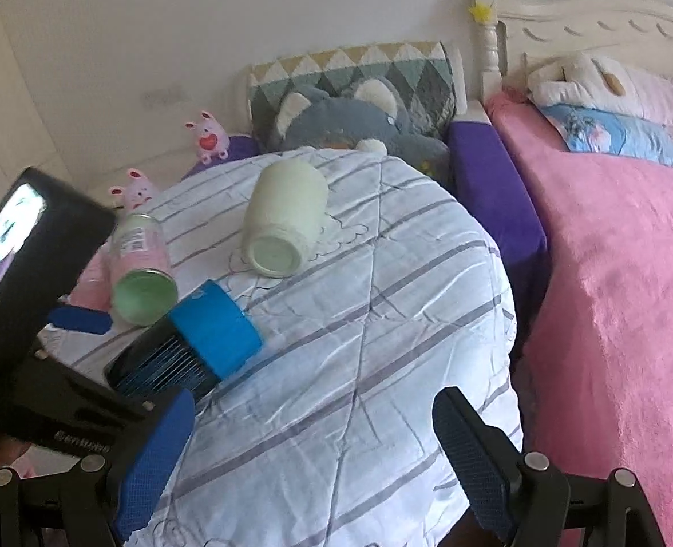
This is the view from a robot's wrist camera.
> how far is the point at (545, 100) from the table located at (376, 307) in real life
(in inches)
37.5 in
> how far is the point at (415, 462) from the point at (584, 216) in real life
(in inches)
23.6 in
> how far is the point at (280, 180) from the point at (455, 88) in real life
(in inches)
34.1 in
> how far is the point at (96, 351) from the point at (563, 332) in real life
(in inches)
25.2 in
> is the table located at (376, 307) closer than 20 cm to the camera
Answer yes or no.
no
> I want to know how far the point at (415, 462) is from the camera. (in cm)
19.2 cm
